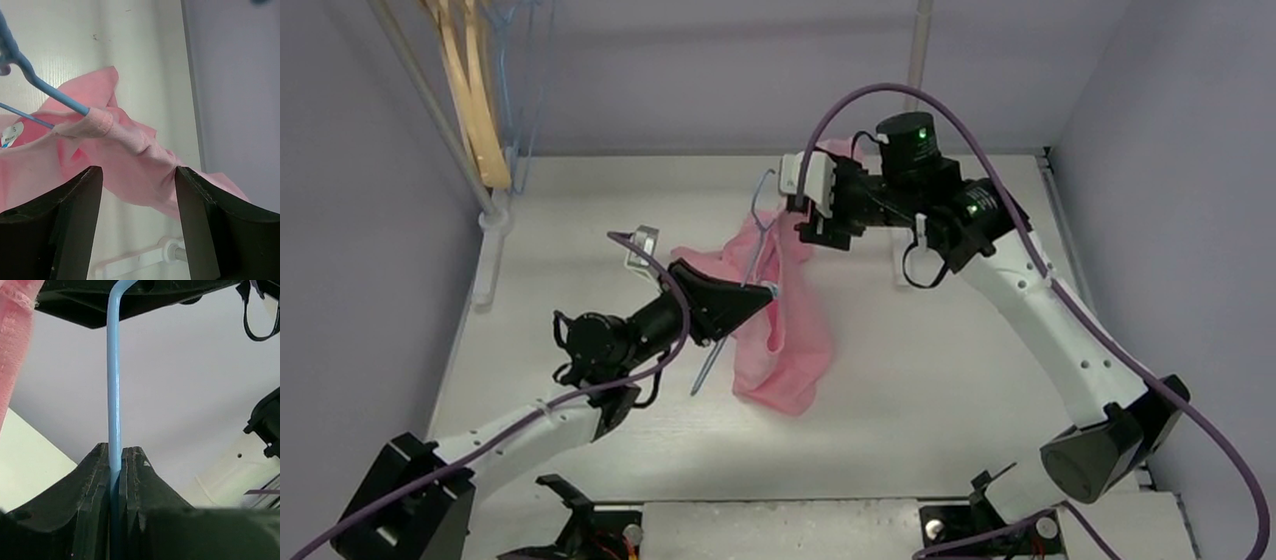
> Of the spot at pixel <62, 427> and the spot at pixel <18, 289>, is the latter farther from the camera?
no
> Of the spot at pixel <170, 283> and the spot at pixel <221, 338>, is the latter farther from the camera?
yes
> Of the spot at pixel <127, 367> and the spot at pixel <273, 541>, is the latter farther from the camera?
no
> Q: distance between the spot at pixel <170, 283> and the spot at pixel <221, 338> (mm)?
about 586 mm
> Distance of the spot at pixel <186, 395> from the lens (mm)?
about 766 mm
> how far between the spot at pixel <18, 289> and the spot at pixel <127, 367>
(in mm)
about 616 mm
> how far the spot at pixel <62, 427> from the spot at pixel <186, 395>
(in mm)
about 295 mm
